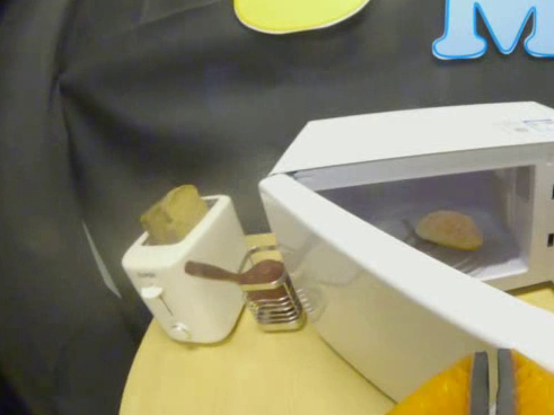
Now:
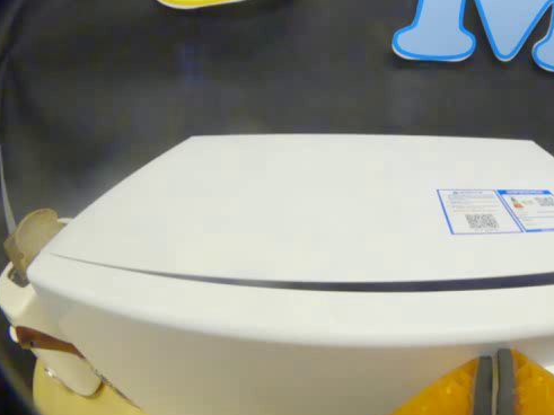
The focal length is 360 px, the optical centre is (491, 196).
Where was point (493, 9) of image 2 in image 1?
[494, 19]
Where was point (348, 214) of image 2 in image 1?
[461, 133]
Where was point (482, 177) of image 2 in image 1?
[515, 117]
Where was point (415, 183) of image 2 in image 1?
[483, 122]
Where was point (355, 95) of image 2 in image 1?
[414, 85]
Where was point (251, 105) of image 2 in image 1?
[340, 98]
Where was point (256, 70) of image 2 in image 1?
[341, 74]
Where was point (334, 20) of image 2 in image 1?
[391, 36]
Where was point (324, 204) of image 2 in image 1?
[445, 132]
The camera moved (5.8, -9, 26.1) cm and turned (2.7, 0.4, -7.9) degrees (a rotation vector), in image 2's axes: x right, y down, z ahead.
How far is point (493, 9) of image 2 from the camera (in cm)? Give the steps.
Same point in image 1: (494, 19)
Lens distortion: too large to triangulate
Depth: about 47.0 cm
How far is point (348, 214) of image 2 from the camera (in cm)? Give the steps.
Same point in image 1: (461, 133)
Lens distortion: too large to triangulate
Depth: about 21.3 cm
